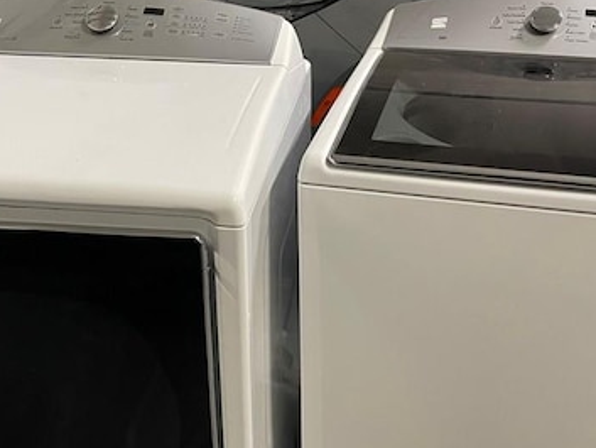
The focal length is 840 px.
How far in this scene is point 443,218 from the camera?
109cm

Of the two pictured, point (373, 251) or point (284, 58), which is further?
point (284, 58)

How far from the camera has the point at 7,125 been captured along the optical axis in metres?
1.19

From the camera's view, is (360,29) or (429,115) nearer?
(429,115)

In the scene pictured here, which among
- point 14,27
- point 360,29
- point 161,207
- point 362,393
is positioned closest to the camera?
point 161,207

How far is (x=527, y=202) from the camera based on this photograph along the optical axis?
1063 mm

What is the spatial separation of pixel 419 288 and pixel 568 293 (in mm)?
192

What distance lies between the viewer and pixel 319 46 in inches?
94.7

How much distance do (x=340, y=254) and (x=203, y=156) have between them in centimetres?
23

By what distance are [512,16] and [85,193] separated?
2.81 feet

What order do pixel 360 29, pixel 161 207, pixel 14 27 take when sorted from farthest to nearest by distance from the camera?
pixel 360 29, pixel 14 27, pixel 161 207

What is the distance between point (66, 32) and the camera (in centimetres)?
147

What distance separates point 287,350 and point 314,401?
0.66 feet

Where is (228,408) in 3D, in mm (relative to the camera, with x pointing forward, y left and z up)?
(1158, 94, -250)

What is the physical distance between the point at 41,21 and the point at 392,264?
81cm

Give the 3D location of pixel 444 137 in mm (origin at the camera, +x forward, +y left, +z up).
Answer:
(1209, -212, 124)

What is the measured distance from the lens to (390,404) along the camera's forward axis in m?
1.24

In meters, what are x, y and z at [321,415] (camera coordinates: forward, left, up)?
(1.28, -0.04, -0.29)

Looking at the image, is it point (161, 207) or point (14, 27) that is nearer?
point (161, 207)

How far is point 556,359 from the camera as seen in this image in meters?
1.16

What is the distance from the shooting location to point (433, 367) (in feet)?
3.94

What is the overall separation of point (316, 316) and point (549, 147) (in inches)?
15.7

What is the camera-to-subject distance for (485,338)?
1.16 m
